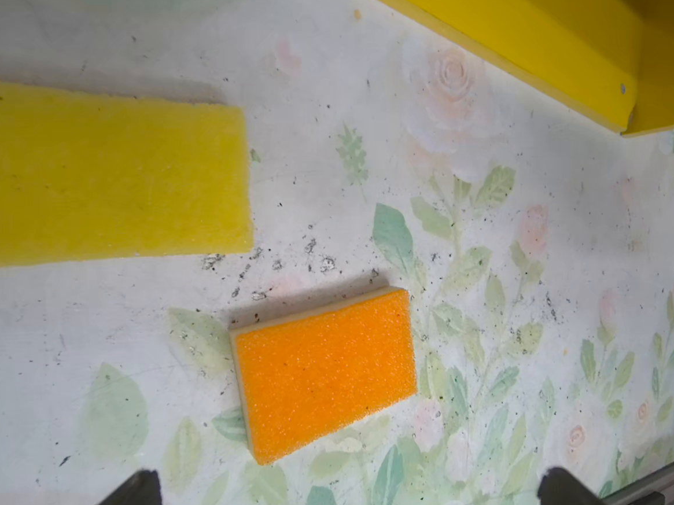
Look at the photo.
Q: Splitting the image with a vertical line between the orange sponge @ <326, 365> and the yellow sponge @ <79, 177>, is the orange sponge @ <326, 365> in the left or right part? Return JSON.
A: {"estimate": "right"}
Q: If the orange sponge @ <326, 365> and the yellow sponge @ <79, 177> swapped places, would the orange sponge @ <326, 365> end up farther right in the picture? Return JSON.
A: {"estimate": "no"}
